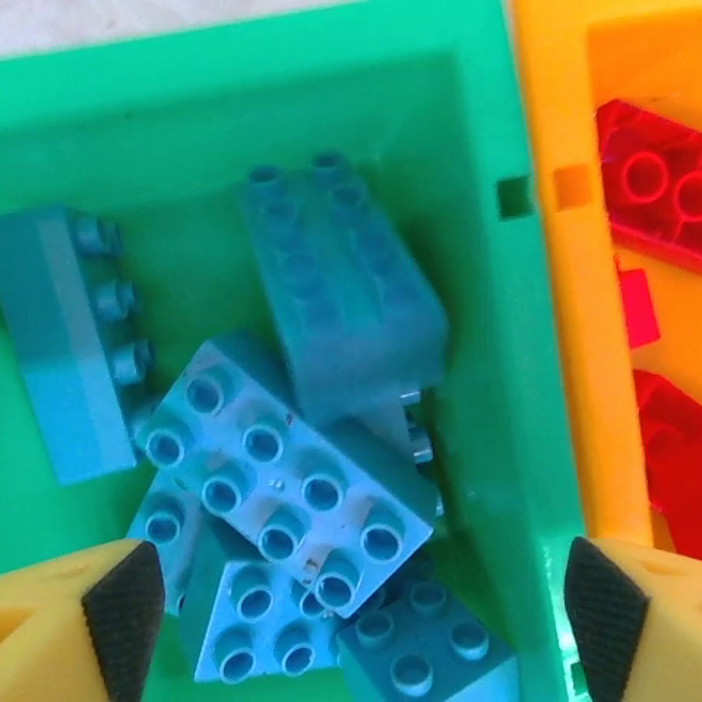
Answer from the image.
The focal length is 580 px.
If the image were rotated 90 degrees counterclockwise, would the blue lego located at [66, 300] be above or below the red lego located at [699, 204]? Below
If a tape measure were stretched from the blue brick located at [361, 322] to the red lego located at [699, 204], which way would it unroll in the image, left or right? Right
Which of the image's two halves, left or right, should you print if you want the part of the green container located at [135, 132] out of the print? Right
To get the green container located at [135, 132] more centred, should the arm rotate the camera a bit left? Yes
